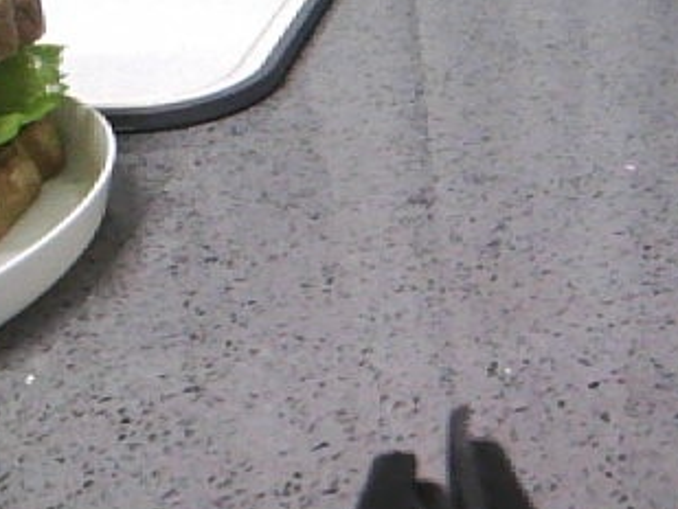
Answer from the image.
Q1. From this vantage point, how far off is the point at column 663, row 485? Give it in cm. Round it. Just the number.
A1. 21

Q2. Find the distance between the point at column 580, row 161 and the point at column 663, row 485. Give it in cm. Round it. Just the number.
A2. 15

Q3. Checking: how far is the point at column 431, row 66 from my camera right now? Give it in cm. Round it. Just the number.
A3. 42

